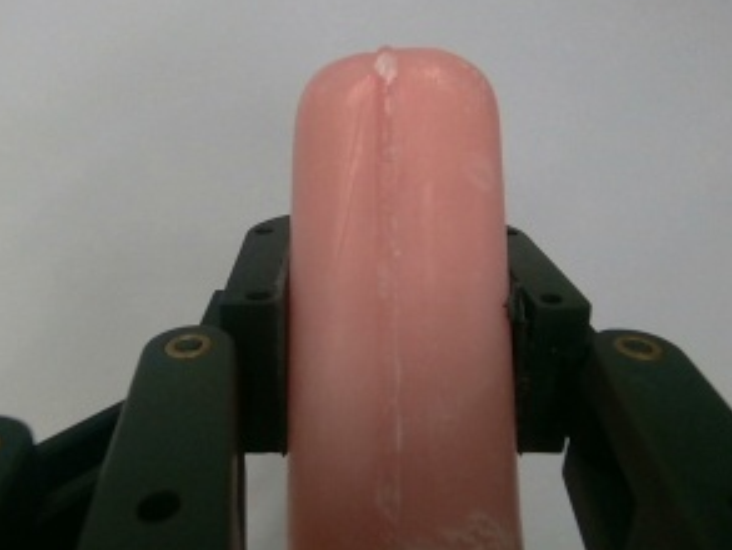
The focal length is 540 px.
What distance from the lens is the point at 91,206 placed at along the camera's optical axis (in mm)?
173

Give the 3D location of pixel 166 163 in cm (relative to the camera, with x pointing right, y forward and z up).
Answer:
(-6.7, 17.9, 3.7)

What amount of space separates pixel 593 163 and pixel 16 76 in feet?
0.668

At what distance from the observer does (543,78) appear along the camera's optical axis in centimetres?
19.9

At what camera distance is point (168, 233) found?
0.173 meters

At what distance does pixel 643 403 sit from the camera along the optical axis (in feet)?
0.212

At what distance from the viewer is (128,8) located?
0.640ft

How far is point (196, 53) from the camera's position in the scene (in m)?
0.192

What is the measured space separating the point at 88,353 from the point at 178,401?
11.4 centimetres

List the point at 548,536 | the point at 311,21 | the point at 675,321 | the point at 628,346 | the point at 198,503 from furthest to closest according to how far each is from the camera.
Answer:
1. the point at 311,21
2. the point at 675,321
3. the point at 548,536
4. the point at 628,346
5. the point at 198,503

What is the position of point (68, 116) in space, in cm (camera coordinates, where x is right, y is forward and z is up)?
(-10.2, 18.1, 5.4)

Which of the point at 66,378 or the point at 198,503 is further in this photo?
the point at 66,378

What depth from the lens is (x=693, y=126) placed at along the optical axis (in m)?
0.199

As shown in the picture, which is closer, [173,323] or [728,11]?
[173,323]

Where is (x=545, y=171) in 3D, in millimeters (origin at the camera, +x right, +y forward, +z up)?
(62, 189, 36)

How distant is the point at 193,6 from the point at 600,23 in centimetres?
15.3

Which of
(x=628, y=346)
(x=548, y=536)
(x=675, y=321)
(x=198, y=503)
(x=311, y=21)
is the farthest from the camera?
(x=311, y=21)

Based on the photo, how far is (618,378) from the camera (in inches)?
2.71

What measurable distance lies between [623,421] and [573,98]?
16.3 cm

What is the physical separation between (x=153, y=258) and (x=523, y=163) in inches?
5.02

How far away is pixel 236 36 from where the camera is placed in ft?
0.639

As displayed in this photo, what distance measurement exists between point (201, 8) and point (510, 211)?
0.134m
